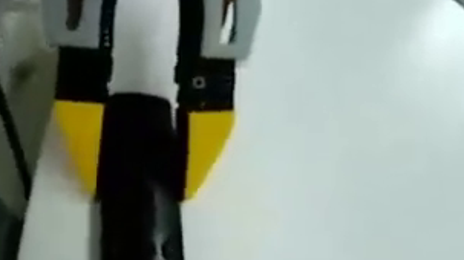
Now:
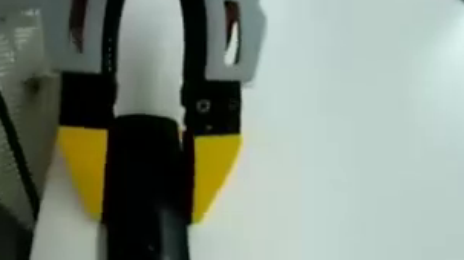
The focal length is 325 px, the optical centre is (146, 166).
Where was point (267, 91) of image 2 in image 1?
[258, 79]
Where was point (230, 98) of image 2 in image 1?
[225, 75]
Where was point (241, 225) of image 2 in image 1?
[232, 207]
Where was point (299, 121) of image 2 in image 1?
[290, 107]
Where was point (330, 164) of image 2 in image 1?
[319, 150]
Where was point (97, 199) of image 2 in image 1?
[91, 174]
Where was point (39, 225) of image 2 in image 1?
[30, 204]
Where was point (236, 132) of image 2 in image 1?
[230, 109]
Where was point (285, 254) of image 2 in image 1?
[276, 236]
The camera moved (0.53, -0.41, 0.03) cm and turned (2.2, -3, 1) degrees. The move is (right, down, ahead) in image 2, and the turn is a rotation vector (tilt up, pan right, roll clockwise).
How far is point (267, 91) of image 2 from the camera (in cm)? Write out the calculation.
Match in image 1: (258, 79)
Lens distortion: too large to triangulate
Estimated depth ≈ 20.9 cm
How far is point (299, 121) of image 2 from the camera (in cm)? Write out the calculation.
Match in image 1: (290, 107)
Lens distortion: too large to triangulate
Estimated depth ≈ 20.0 cm
